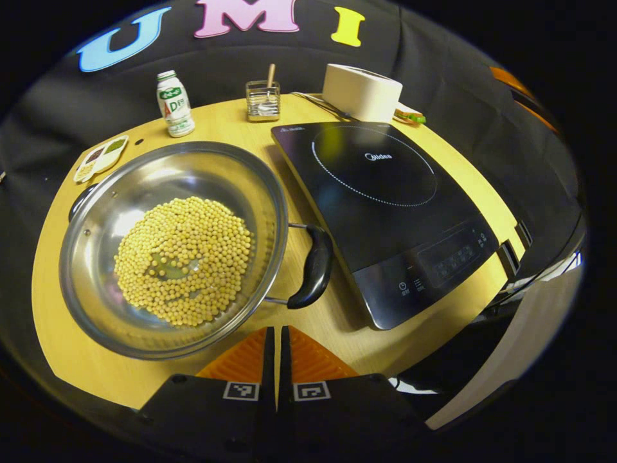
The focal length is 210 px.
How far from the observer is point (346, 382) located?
6.2 centimetres

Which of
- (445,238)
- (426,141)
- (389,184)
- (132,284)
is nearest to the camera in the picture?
(132,284)

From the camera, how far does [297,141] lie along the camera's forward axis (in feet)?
0.93

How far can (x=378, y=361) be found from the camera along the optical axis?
6.71 inches

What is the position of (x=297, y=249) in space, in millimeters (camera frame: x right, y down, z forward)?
(-12, 23, 236)

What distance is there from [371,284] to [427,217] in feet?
0.42

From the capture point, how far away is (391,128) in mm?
351

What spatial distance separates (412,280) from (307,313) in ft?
0.37

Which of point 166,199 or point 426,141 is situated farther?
point 426,141

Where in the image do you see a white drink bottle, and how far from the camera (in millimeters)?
(175,103), 273 millimeters

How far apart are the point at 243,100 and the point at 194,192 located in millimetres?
474

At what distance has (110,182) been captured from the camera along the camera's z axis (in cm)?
17.3

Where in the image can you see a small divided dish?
[101,157]

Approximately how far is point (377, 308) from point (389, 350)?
0.08 meters

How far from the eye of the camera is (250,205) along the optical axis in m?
0.22

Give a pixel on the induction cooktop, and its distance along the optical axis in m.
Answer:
[387, 212], 0.225 m

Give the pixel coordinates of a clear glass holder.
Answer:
(263, 99)

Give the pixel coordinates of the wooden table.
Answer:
[316, 308]

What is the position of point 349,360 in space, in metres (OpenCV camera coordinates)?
(0.049, 0.148, 0.170)

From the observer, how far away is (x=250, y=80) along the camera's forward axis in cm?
45.4

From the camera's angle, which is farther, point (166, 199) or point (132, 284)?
point (166, 199)

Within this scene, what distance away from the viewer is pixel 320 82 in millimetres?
546
